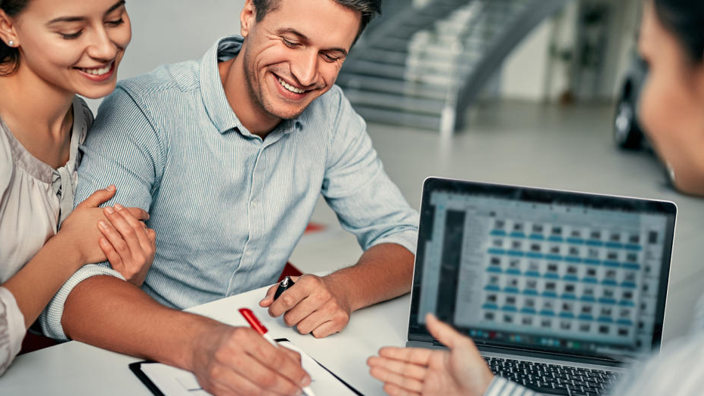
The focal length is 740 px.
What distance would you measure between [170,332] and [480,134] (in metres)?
7.72

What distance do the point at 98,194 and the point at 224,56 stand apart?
0.66 m

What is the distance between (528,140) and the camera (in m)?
8.45

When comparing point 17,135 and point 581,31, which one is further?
point 581,31

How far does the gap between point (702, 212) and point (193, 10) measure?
4.08 meters

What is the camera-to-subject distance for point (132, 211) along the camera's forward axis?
4.53 ft

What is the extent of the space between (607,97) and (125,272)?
15519 mm

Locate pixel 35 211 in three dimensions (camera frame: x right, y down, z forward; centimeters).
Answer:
(-55, 2, 130)

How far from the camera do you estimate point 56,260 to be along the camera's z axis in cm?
124

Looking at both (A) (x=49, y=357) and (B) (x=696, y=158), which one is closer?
(B) (x=696, y=158)

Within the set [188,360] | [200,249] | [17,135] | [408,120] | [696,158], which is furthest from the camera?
[408,120]

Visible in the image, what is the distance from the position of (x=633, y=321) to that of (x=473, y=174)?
4.90m

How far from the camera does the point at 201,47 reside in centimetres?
252

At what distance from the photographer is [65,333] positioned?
1255mm

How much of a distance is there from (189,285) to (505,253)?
87 cm

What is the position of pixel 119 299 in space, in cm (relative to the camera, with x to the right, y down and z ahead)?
(-38, 17, 122)

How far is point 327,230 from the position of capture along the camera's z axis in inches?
168

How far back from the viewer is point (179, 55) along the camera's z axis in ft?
8.32

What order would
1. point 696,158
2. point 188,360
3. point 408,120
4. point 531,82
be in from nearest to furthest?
point 696,158 → point 188,360 → point 408,120 → point 531,82

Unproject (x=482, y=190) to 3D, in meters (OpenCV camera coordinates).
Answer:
(0.21, -0.01, 1.17)

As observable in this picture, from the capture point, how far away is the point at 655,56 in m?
0.68

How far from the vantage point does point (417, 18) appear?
1036cm

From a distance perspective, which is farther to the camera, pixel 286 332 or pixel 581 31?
pixel 581 31
